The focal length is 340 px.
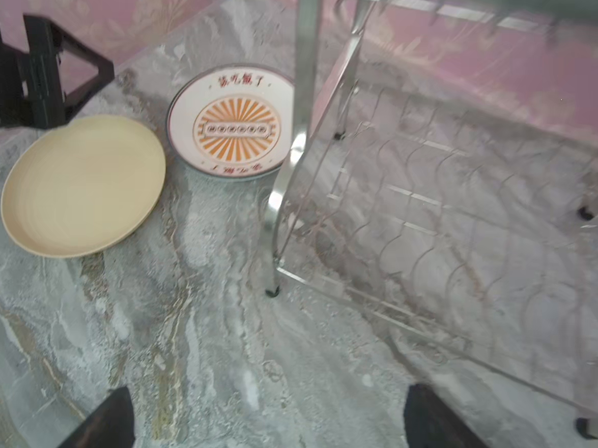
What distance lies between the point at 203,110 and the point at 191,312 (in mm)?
275

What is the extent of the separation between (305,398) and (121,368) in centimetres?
18.6

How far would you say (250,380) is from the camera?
0.341 metres

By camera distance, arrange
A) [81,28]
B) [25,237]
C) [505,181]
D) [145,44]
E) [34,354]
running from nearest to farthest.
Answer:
[34,354] < [25,237] < [505,181] < [81,28] < [145,44]

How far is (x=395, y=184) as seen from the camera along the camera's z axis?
1.496 feet

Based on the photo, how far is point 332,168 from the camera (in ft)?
1.515

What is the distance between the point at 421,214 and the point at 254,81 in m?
0.297

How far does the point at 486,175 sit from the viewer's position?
18.53 inches

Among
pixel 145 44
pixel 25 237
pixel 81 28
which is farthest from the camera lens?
pixel 145 44

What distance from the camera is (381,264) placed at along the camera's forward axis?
1.330 ft

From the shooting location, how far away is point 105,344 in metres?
0.344

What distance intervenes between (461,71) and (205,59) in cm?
40.5

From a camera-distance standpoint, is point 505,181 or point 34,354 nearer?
point 34,354

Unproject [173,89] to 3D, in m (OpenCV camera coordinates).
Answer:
(-0.196, -0.196, 0.511)

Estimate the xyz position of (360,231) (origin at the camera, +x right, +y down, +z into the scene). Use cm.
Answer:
(7.2, 0.7, 42.3)

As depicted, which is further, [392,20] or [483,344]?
[392,20]

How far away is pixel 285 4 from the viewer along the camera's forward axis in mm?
622

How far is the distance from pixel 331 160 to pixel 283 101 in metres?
0.113

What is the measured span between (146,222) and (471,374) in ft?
1.268

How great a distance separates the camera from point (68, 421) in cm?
31.2

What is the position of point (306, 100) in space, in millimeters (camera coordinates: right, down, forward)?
(4, -80, 235)

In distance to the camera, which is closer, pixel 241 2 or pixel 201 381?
pixel 201 381

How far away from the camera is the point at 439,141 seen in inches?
19.35
